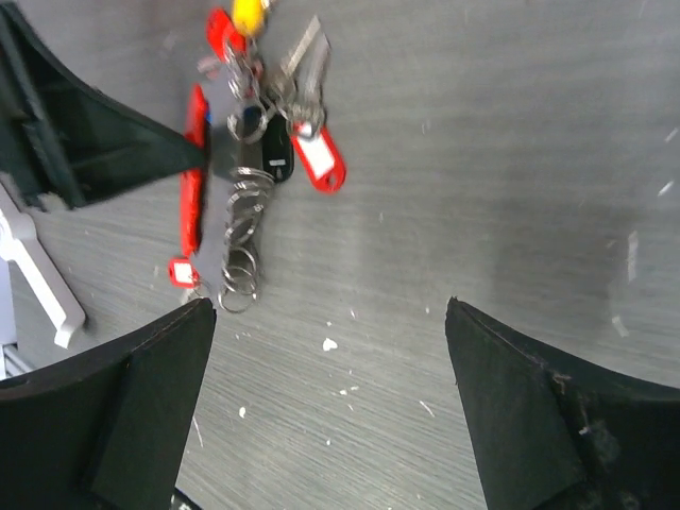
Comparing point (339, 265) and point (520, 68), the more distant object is point (339, 265).
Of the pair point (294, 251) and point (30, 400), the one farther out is point (294, 251).
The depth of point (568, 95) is 6.0 inches.
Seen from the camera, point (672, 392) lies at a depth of 2.6 inches.
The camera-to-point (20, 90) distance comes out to 7.8 inches.
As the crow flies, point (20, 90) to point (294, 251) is 6.2 inches.
